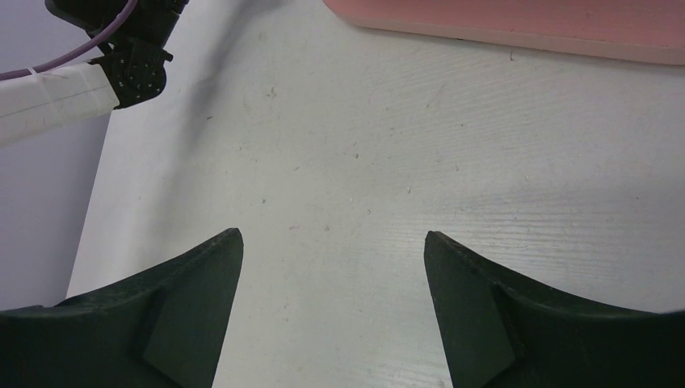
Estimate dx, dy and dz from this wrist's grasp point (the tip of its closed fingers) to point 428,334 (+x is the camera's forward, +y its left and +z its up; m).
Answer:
(0.083, -0.062, -0.075)

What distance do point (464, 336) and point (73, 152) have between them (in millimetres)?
855

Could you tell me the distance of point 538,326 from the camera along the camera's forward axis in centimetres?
6.6

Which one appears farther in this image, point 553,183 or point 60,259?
point 60,259

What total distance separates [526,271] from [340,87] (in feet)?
0.738

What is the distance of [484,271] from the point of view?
96 millimetres

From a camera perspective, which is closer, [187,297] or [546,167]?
[187,297]

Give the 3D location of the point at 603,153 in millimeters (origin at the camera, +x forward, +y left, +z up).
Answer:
(196, -149, 22)

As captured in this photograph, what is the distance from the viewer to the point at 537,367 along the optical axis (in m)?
0.066

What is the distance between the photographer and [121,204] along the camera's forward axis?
0.593 meters

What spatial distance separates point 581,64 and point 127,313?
260 millimetres

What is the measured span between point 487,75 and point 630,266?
0.484 ft

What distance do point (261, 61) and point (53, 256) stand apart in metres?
0.594

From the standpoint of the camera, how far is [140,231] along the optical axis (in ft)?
1.724

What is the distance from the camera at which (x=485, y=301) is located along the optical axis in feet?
0.292

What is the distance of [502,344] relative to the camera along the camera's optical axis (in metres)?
0.080

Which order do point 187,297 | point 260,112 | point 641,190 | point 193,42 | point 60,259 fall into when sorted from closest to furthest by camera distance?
point 187,297
point 641,190
point 260,112
point 193,42
point 60,259

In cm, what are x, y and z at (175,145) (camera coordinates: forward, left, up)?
(52.1, 24.5, 7.2)

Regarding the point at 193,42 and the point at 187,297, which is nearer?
the point at 187,297

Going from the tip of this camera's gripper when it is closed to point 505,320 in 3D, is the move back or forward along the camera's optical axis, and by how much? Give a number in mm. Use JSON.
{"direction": "back", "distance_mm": 70}

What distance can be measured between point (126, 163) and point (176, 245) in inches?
10.51

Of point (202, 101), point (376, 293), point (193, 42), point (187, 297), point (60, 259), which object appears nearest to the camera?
point (187, 297)

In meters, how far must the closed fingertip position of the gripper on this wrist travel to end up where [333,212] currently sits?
0.158

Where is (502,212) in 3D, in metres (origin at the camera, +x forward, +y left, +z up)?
(0.222, -0.103, -0.012)

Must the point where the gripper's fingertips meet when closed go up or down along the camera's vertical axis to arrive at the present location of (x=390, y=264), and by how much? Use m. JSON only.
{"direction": "down", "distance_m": 0.035}

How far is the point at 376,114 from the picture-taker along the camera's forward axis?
303 mm

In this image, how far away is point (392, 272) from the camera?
25.9cm
